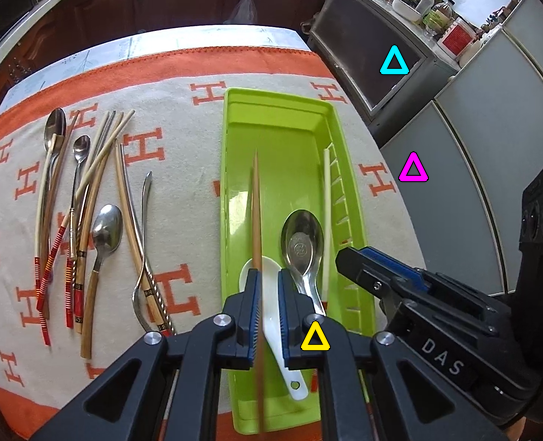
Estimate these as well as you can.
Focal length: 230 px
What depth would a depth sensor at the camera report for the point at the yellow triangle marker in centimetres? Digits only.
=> 7
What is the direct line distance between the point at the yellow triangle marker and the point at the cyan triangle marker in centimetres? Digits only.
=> 76
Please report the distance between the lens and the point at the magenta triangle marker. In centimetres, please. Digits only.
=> 57
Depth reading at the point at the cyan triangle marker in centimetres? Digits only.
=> 49
